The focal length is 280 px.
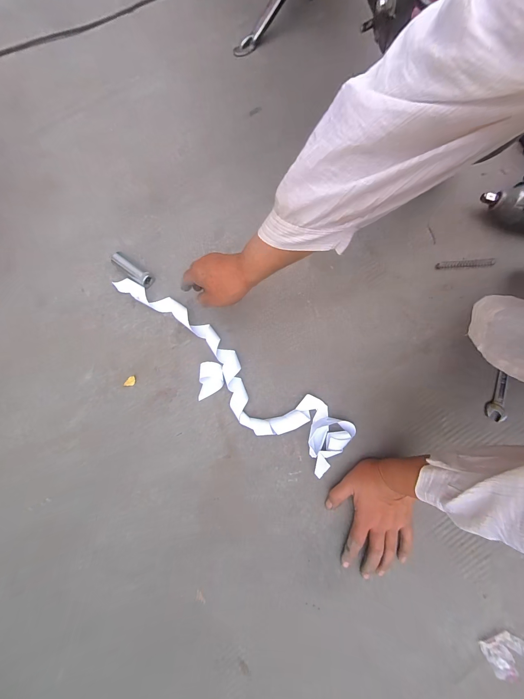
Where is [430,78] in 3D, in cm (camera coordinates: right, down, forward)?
(10.3, -16.5, 16.9)

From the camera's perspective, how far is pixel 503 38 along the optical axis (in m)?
0.143

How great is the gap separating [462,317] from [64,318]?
0.709 meters

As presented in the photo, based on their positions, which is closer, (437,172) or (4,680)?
(437,172)

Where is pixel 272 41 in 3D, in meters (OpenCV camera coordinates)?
(0.022, -0.668, 0.603)

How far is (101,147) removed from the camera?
0.573 m

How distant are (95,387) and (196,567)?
0.334m

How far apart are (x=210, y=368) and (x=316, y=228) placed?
0.896 ft

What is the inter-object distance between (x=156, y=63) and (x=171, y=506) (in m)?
0.900

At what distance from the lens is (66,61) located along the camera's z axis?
620 millimetres

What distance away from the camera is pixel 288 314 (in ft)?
1.627

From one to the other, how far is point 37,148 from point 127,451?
660 millimetres

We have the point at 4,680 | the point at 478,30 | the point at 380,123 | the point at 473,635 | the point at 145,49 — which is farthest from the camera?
the point at 145,49

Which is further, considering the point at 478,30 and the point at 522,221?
the point at 522,221

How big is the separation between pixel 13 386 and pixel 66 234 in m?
0.301

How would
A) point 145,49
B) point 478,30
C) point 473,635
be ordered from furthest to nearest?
point 145,49 → point 473,635 → point 478,30

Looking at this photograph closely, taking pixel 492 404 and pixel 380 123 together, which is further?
pixel 492 404

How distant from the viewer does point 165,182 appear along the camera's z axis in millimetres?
555

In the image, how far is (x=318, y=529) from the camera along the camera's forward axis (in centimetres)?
43.0

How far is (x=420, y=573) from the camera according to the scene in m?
0.415

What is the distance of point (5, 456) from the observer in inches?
18.55

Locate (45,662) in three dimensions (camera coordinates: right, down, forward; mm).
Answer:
(-355, 513, 455)

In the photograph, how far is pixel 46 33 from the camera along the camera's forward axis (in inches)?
24.98
